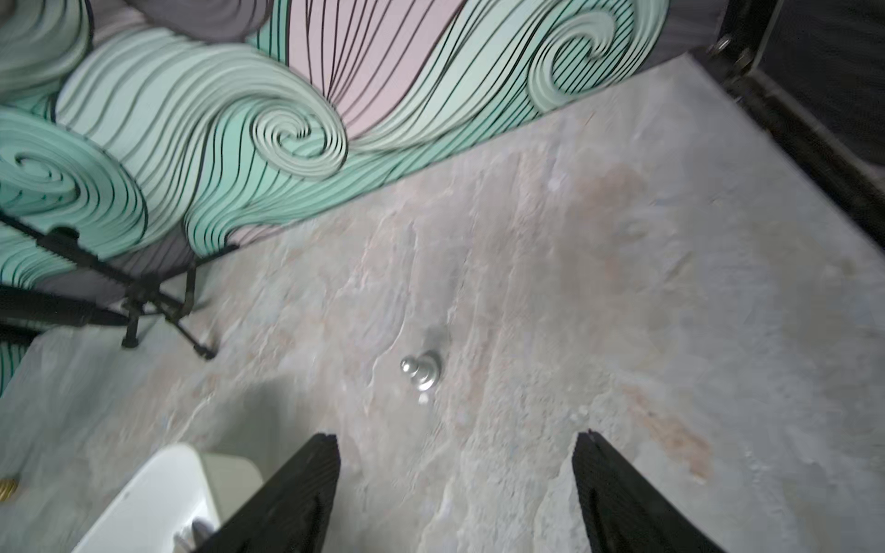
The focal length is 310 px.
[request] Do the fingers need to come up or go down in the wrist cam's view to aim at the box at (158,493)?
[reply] In the picture, down.
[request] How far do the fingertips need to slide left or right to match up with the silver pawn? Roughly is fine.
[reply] Close to 24 mm to the left.
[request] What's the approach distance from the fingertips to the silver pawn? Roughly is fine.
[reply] The silver pawn is 129 mm ahead.
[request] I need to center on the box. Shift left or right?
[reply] Left for the box.
